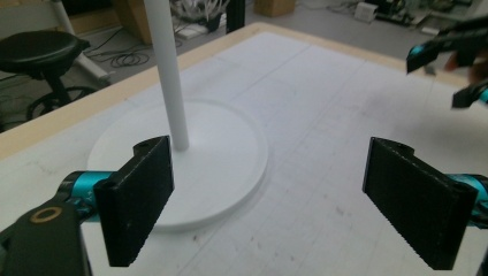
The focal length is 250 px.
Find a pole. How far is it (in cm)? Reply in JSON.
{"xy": [166, 74], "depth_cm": 22.9}
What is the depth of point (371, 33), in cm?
251.9
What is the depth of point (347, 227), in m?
0.24
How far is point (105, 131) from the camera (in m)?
0.31
